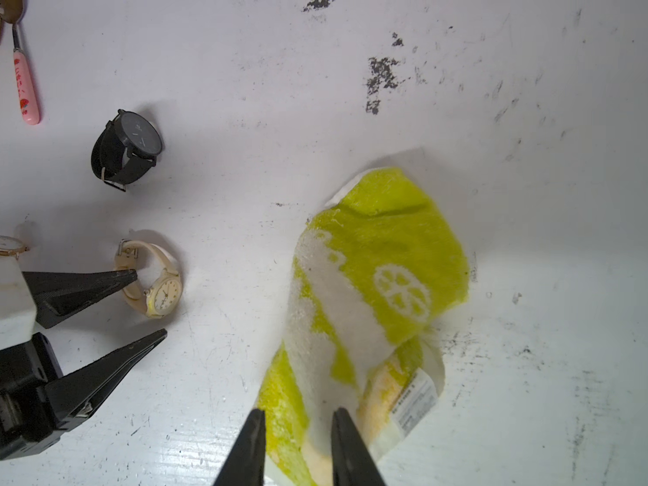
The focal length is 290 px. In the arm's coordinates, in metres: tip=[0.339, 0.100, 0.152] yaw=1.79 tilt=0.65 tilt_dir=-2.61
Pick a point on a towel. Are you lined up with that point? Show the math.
Towel: pixel (379, 297)
Where the gripper would land if it went straight down: (339, 354)
Offset right in the image ≈ 0.028 m
Offset up in the image ≈ 0.040 m
Image right, in the arm's axes = (cos(yaw), sin(yaw)) = (cos(1.79), sin(1.79)) = (-0.217, 0.976)
Image up, in the arm's axes = (-sin(yaw), cos(yaw)) = (-0.976, -0.217)
Move = offset right * image right + offset up * image up = 0.028 * (-0.217, 0.976) + 0.040 * (-0.976, -0.217) = (-0.045, 0.019) m
New position = tip + move = (0.339, 0.100) + (-0.045, 0.019) = (0.294, 0.119) m
Distance to move = sqrt((-0.045)^2 + 0.019^2) = 0.049 m
Lined up (within 0.02 m)? 0.049 >= 0.02, so no
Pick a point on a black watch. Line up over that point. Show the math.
Black watch: pixel (122, 138)
Where the gripper would land if it went straight down: (339, 354)
Offset right in the image ≈ -0.174 m
Offset up in the image ≈ 0.164 m
Image right, in the arm's axes = (cos(yaw), sin(yaw)) = (cos(1.79), sin(1.79)) = (-0.217, 0.976)
Image up, in the arm's axes = (-sin(yaw), cos(yaw)) = (-0.976, -0.217)
Move = offset right * image right + offset up * image up = -0.174 * (-0.217, 0.976) + 0.164 * (-0.976, -0.217) = (-0.122, -0.205) m
New position = tip + move = (0.339, 0.100) + (-0.122, -0.205) = (0.217, -0.105) m
Distance to move = sqrt((-0.122)^2 + (-0.205)^2) = 0.239 m
Lined up already (within 0.02 m)? 0.239 >= 0.02, so no
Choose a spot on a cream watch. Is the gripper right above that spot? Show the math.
Cream watch: pixel (157, 301)
Where the gripper would land if it went straight down: (339, 354)
Offset right in the image ≈ -0.145 m
Offset up in the image ≈ 0.038 m
Image right, in the arm's axes = (cos(yaw), sin(yaw)) = (cos(1.79), sin(1.79)) = (-0.217, 0.976)
Image up, in the arm's axes = (-sin(yaw), cos(yaw)) = (-0.976, -0.217)
Move = offset right * image right + offset up * image up = -0.145 * (-0.217, 0.976) + 0.038 * (-0.976, -0.217) = (-0.006, -0.150) m
New position = tip + move = (0.339, 0.100) + (-0.006, -0.150) = (0.333, -0.050) m
Distance to move = sqrt((-0.006)^2 + (-0.150)^2) = 0.150 m
Lined up (within 0.02 m)? 0.150 >= 0.02, so no
